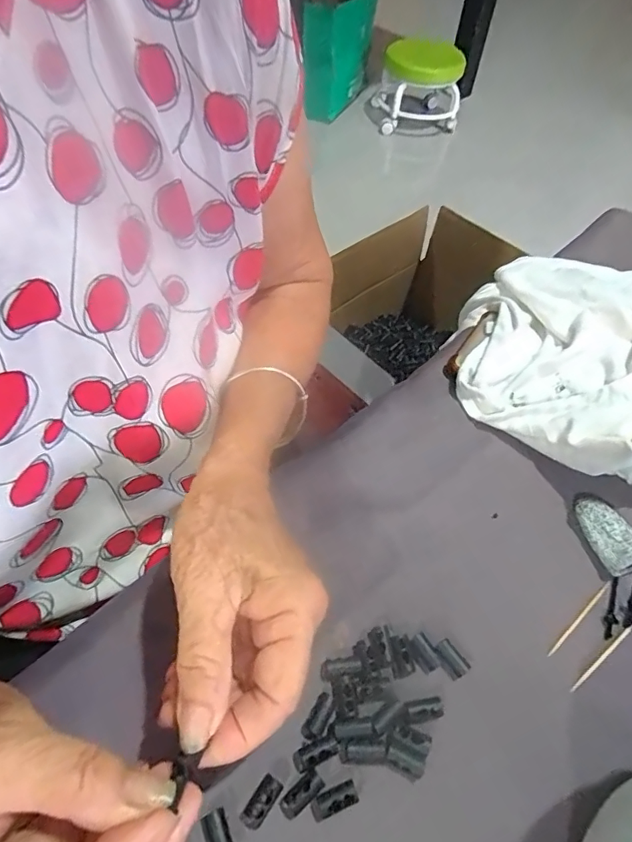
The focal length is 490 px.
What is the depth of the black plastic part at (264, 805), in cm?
21.9
